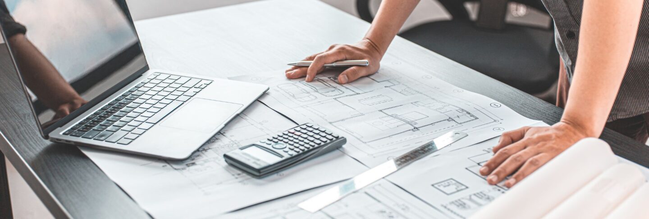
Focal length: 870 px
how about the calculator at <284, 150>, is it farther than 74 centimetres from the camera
yes
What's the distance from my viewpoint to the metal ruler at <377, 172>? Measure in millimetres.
about 1180 millimetres
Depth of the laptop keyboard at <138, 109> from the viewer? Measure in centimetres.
about 131.4 centimetres
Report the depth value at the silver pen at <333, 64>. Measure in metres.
about 1.528 metres
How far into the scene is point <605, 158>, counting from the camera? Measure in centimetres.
about 114.5 centimetres
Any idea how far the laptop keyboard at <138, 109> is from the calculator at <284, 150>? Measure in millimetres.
about 257 millimetres
